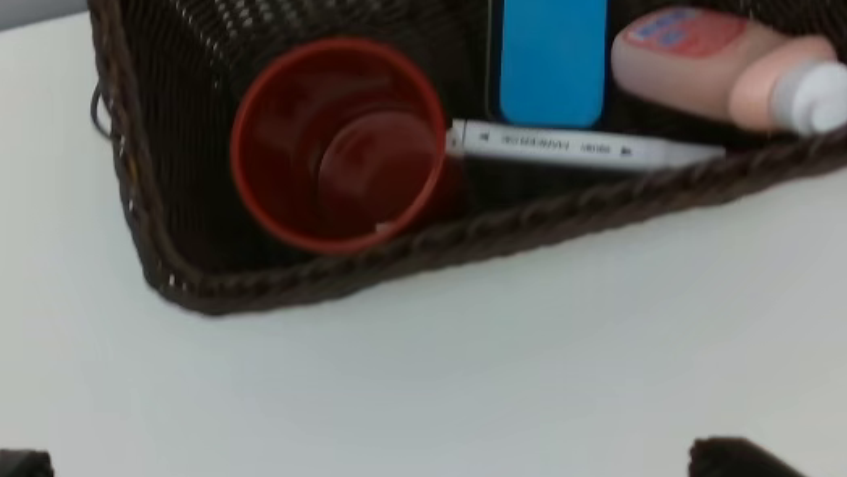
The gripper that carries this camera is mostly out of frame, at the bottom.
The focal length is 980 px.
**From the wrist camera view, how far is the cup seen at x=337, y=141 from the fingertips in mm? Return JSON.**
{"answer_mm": 330}

